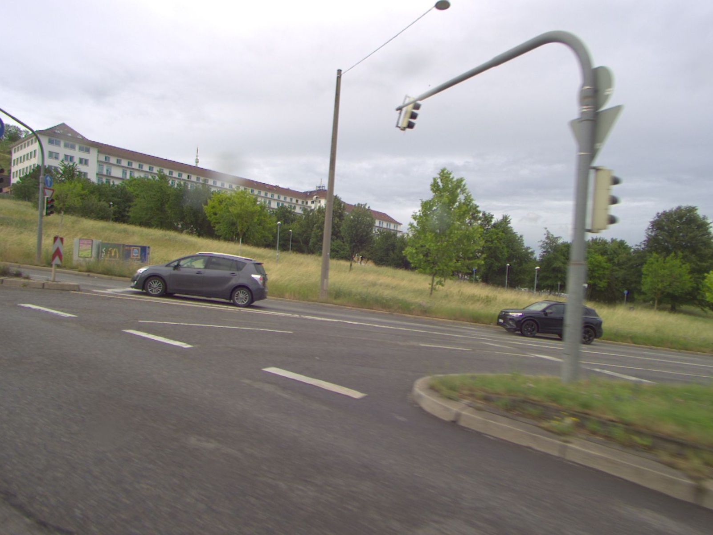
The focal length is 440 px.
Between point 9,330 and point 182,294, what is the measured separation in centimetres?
794

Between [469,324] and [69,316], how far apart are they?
1684 centimetres

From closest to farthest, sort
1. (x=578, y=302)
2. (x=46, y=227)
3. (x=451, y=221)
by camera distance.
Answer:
(x=578, y=302)
(x=451, y=221)
(x=46, y=227)

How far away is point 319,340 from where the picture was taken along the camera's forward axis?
353 inches

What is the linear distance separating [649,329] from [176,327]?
2710 centimetres

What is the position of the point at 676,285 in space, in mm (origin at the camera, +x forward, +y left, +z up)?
(49344, -36004, -1908)

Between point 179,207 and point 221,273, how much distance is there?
60193mm

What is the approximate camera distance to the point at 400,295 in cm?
2530

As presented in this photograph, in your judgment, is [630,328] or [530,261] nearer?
[630,328]

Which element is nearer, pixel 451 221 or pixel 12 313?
pixel 12 313

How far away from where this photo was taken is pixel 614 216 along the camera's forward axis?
20.3 feet

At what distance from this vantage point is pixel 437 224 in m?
26.3

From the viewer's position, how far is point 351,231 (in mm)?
41724

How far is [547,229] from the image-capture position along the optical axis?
7286 centimetres

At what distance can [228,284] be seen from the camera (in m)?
14.6

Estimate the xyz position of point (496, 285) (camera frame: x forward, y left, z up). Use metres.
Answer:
(64.38, -20.56, -2.52)

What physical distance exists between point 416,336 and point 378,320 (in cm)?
482

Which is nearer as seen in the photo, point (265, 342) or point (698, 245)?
point (265, 342)

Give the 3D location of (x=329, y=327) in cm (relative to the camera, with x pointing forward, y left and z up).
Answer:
(1158, 70, -154)

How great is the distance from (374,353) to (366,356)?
0.50m

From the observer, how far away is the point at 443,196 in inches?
987

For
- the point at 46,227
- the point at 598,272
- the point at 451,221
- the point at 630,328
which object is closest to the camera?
the point at 451,221

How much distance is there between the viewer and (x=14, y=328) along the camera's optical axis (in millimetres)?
6576
